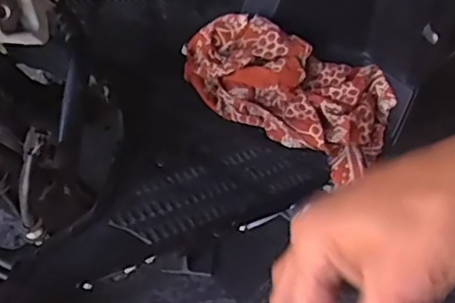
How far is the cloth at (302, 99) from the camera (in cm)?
61.7
